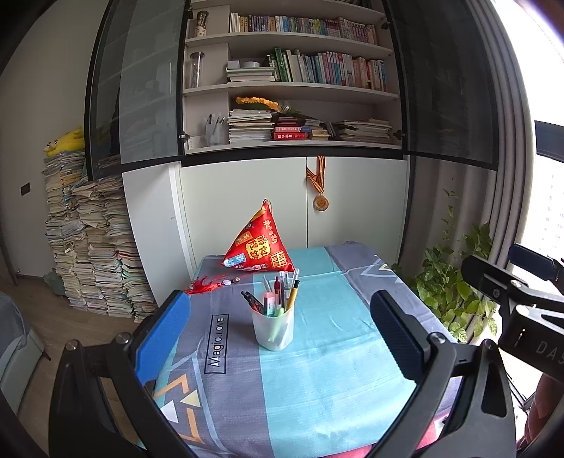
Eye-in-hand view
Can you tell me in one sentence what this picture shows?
A black robot gripper faces a table with a blue and grey covering that holds a cup of pens and a red packet, with a white cabinet and shelves of books behind it.
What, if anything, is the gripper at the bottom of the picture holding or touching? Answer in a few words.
Nothing at all
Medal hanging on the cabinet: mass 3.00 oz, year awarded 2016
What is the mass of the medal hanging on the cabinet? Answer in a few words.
3.00 oz
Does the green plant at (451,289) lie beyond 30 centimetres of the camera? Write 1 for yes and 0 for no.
1
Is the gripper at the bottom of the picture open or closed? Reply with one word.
Open
